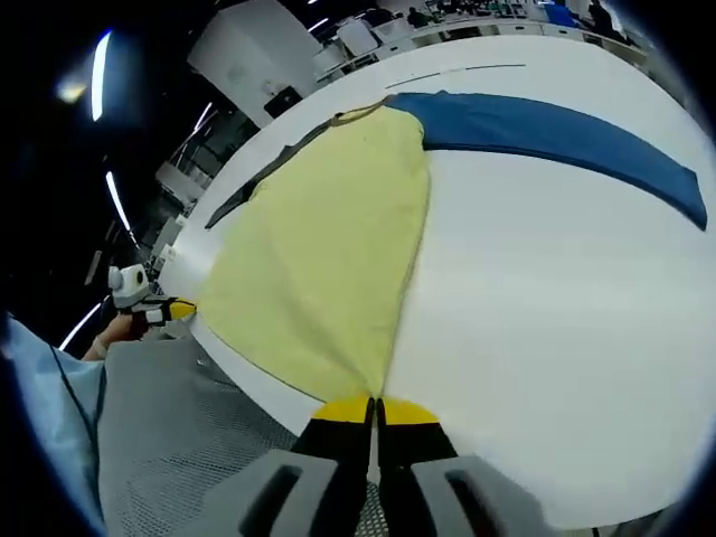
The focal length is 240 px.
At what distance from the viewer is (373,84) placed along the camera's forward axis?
423 mm

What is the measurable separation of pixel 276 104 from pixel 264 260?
2720mm

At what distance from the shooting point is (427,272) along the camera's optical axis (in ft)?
0.45

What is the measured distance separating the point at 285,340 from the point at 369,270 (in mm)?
89

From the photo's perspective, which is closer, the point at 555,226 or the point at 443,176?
the point at 555,226

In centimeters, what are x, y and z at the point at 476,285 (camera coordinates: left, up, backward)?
(-5.6, 0.1, -11.7)

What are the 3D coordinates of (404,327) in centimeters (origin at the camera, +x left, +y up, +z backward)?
(-1.9, -2.3, -13.0)

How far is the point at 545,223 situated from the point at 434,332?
91 mm

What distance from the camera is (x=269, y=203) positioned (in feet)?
1.04

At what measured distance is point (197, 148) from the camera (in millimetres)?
3498

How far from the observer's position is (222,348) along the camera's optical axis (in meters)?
0.24

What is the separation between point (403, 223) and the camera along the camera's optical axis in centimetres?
15.8

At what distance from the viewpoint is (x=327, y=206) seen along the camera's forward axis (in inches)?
8.60

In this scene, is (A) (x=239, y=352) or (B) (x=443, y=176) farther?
(A) (x=239, y=352)

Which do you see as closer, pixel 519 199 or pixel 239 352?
pixel 519 199

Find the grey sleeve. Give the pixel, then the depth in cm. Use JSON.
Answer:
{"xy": [248, 191], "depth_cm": 40.9}

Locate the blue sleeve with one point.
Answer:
[549, 134]

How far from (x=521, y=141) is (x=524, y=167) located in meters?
0.04

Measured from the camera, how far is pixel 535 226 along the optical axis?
0.11m
